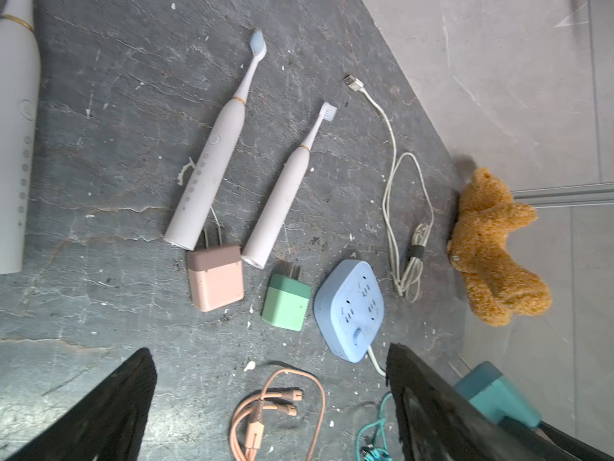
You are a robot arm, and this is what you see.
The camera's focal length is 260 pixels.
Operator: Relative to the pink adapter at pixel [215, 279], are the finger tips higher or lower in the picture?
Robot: lower
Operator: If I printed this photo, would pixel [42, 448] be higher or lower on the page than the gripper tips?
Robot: lower
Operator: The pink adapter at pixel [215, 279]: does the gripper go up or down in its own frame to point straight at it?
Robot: down
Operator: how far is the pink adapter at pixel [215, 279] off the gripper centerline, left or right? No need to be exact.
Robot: left 2 inches
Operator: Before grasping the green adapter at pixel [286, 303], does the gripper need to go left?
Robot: no
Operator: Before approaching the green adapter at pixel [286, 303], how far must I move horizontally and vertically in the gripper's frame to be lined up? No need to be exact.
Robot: right 1 inch, down 4 inches
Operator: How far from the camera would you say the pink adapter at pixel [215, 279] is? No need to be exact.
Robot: 8 inches
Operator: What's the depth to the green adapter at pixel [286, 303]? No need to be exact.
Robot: 10 inches
